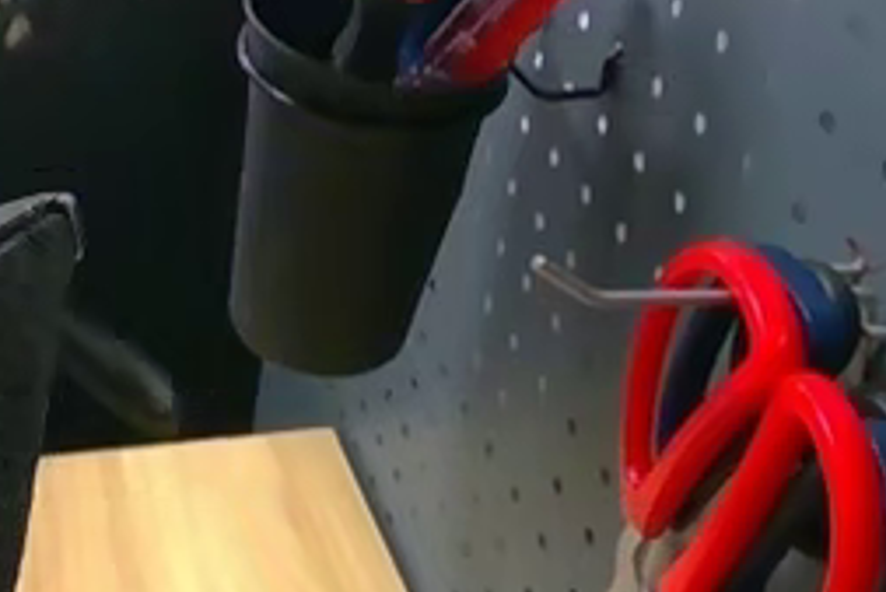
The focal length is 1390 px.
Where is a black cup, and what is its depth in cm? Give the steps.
Location: (355, 166)
Edges: (246, 163), (467, 170)
Span in the image = √((467 - 246)² + (170 - 163)²) = 221 px
Actual span ≈ 6.8 cm
Distance from the camera = focal length × actual span / span in the image = 1390 × 6.8 / 221 = 42.8 cm
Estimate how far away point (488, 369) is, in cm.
49.0
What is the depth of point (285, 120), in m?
0.406
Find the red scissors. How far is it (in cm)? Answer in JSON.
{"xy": [705, 492], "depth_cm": 29.9}
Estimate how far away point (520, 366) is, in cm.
46.6
